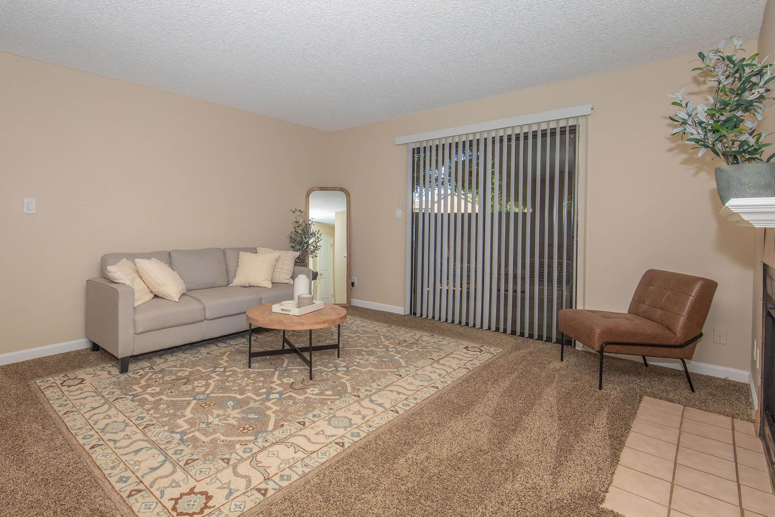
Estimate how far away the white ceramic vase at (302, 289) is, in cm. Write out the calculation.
Edge pixels: (298, 275), (297, 300)
Actual size ≈ 22.4 cm
Size in the image = √((298 - 297)² + (300 - 275)²) = 25 px
Focal length ≈ 390 px
Depth = focal length · actual size / size in the image = 390 · 22.4 / 25 = 349.4 cm
